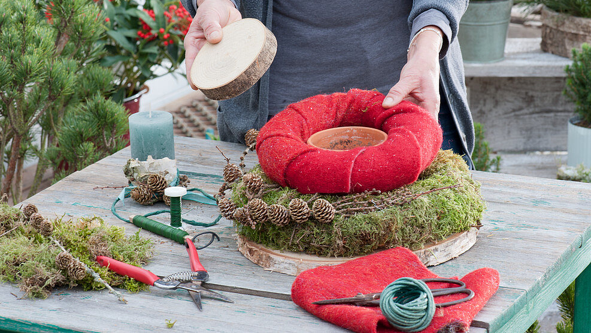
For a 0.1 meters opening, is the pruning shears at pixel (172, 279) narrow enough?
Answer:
Yep.
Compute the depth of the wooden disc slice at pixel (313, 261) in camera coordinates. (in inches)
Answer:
53.2 inches.
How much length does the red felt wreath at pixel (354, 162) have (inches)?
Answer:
9.3 inches.
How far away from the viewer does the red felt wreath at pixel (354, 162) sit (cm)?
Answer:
136.8 centimeters.
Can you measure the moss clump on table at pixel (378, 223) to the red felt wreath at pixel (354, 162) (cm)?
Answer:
8.3 centimeters.
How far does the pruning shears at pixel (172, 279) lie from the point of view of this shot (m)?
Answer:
1.322 meters.
